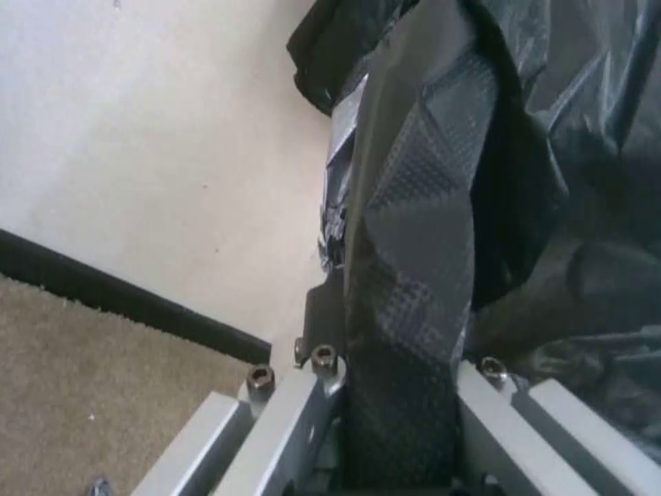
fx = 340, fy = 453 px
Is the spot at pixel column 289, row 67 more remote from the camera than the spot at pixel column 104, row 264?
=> no
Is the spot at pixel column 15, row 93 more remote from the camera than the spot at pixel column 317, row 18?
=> yes
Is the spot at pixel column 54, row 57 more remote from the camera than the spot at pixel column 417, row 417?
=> yes
